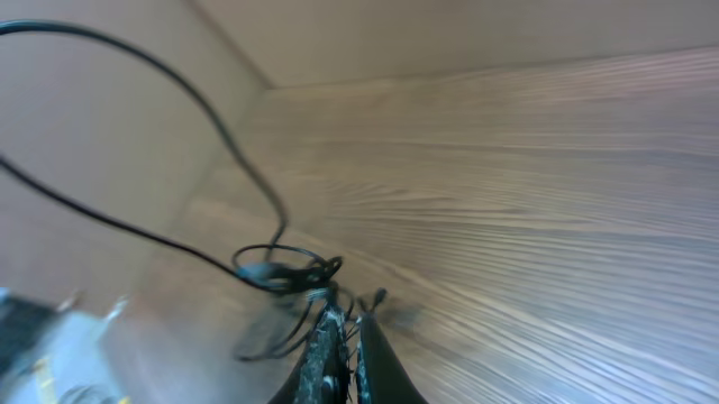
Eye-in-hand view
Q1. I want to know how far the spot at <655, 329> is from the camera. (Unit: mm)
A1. The z-distance from the camera to the spot at <655, 329> is 329 mm.

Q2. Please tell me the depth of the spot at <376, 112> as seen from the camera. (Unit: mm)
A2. In camera coordinates, the spot at <376, 112> has a depth of 738 mm.

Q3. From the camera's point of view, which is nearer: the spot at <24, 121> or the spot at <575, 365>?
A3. Checking the spot at <24, 121> against the spot at <575, 365>, the one with less depth is the spot at <575, 365>.

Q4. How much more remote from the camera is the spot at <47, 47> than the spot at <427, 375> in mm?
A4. The difference in camera distance, the spot at <47, 47> minus the spot at <427, 375>, is 332 mm.

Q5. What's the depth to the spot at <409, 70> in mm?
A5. In this image, the depth of the spot at <409, 70> is roughly 730 mm.

